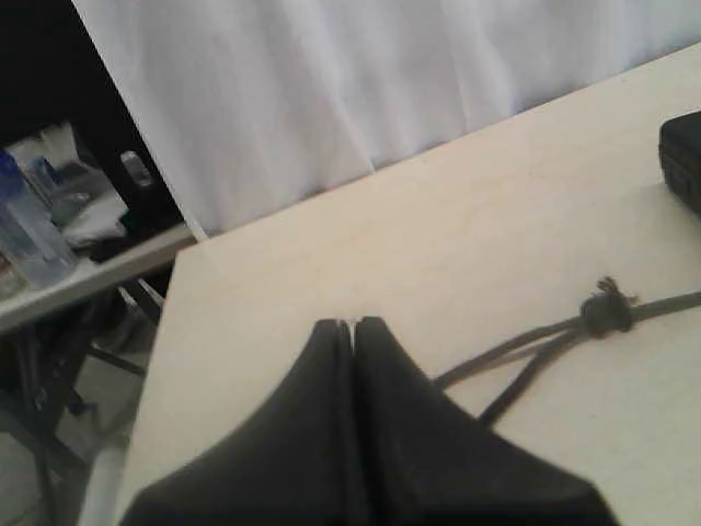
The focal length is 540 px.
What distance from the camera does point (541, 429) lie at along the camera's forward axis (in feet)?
1.022

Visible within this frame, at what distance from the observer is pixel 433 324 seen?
41.6 cm

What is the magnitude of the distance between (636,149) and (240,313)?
0.412 metres

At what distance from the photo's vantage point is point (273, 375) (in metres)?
0.435

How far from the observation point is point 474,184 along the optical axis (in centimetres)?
57.5

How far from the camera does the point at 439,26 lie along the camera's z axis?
0.632m

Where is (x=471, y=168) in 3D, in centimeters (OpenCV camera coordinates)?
(13.9, -8.0, 61.0)

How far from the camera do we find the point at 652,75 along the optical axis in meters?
0.645

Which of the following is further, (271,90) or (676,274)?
(271,90)

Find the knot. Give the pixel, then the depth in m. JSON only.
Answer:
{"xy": [605, 316], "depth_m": 0.362}

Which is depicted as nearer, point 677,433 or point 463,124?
point 677,433

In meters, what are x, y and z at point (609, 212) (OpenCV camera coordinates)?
(0.218, -0.022, 0.455)

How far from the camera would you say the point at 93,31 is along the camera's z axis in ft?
1.896

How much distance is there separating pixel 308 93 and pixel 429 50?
15.3 cm

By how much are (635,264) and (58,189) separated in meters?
1.000

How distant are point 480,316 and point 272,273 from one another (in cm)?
24.8

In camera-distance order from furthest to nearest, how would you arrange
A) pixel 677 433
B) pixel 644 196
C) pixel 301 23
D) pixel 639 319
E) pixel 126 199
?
pixel 126 199
pixel 301 23
pixel 644 196
pixel 639 319
pixel 677 433

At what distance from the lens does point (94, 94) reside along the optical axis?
787 mm
